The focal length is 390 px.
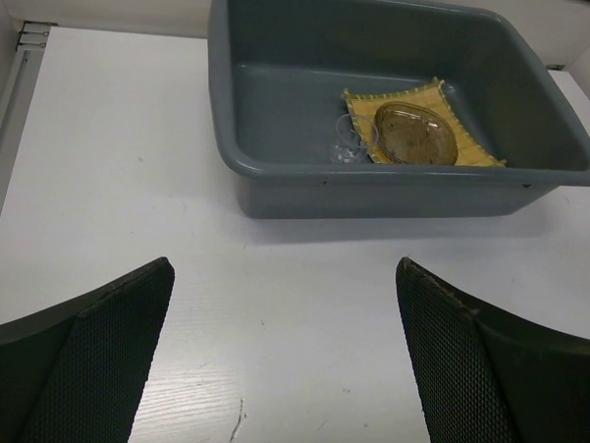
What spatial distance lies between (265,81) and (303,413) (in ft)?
1.679

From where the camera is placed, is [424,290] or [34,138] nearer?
[424,290]

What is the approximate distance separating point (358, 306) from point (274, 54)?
0.439m

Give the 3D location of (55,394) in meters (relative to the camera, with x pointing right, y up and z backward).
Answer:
(-0.048, -0.035, -0.077)

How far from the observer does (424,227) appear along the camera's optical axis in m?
0.573

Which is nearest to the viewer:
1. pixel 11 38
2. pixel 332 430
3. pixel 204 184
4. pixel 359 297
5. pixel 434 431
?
pixel 434 431

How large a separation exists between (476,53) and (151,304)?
0.765 m

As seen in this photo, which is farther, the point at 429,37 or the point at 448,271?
the point at 429,37

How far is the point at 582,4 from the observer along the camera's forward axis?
2.518 feet

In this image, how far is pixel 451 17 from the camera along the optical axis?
0.639 metres

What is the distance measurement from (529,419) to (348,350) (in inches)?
16.17

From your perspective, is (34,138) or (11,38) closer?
(34,138)

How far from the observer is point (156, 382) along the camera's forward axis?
0.399 metres

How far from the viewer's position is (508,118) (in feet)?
2.106

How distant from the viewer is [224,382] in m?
0.412

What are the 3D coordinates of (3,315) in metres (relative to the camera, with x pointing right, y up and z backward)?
(-0.306, -0.099, -0.403)

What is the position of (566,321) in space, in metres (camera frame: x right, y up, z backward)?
(0.386, -0.142, -0.539)

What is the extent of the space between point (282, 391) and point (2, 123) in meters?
0.522

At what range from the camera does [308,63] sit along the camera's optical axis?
67.5 cm

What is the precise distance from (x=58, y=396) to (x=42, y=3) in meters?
0.764

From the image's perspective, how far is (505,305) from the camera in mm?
531

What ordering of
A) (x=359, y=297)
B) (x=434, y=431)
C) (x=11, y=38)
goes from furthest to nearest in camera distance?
(x=11, y=38) > (x=359, y=297) > (x=434, y=431)

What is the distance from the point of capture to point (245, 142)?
1.903 ft
